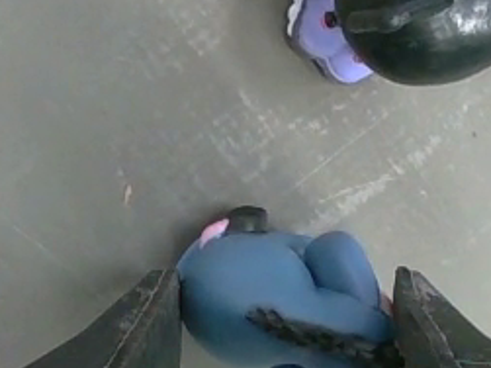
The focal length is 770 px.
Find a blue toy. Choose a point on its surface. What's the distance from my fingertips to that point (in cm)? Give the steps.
Where the fingertips would meet: at (286, 292), depth ≈ 14.9 cm
Blue toy: at (286, 304), depth ≈ 13.1 cm
Forward = object depth − fingertip depth = 13.1 − 14.9 = -1.8 cm
Right of the fingertips ≈ 0.0 cm
Down from the fingertips ≈ 0.0 cm
Distance = √(forward² + right² + down²) = √((-1.8)² + 0.0² + 0.0²) = 1.8 cm
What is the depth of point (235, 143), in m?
0.162
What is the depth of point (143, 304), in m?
0.123
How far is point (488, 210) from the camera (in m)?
0.182
